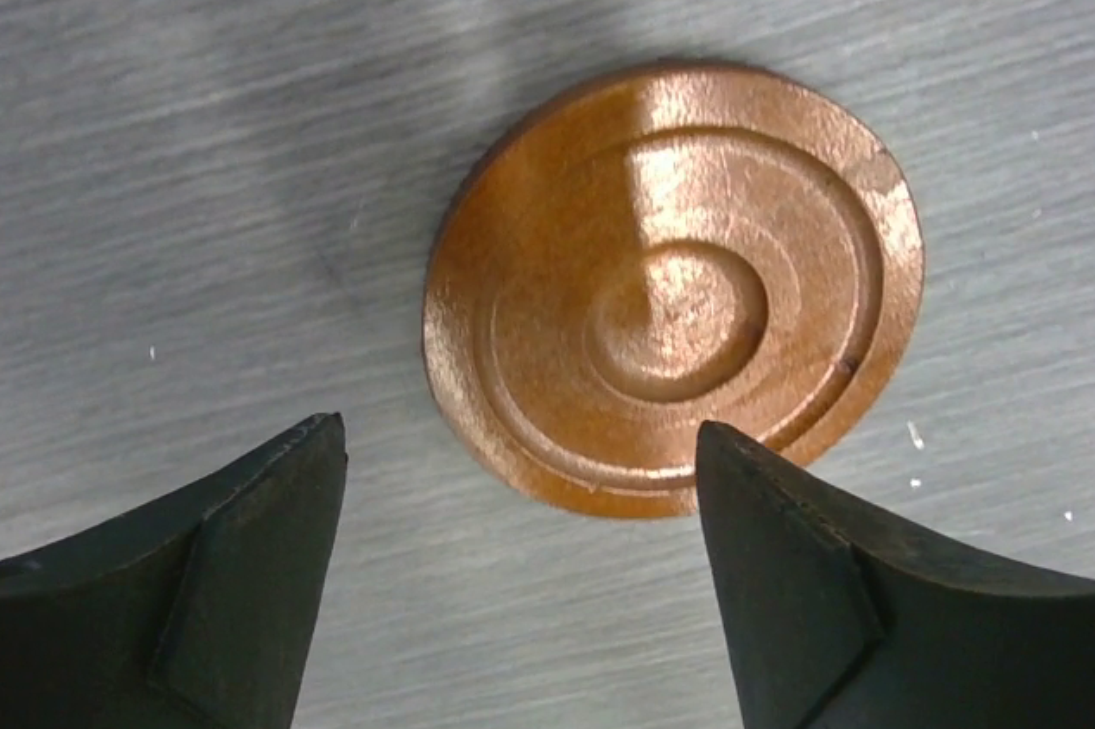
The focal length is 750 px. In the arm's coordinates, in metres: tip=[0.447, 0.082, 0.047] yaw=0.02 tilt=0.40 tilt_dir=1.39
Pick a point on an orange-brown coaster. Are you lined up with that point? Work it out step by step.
Orange-brown coaster: pixel (674, 268)
Where the gripper would land: (510, 378)
Gap right in the picture ≈ 0.036 m
Gap up in the picture ≈ 0.025 m
Picture right, in the arm's axes = (cos(yaw), sin(yaw)) = (cos(0.02), sin(0.02)) = (1.000, 0.020)
Picture up, in the arm's axes = (-sin(yaw), cos(yaw)) = (-0.020, 1.000)
Move = gap right × picture right + gap up × picture up = 0.036 × (1.000, 0.020) + 0.025 × (-0.020, 1.000) = (0.035, 0.026) m
Target = tip + move = (0.447, 0.082) + (0.035, 0.026) = (0.482, 0.108) m
Distance to move = √(0.035² + 0.026²) = 0.044 m
Lined up (within 0.02 m)? 0.044 ≥ 0.02, so no
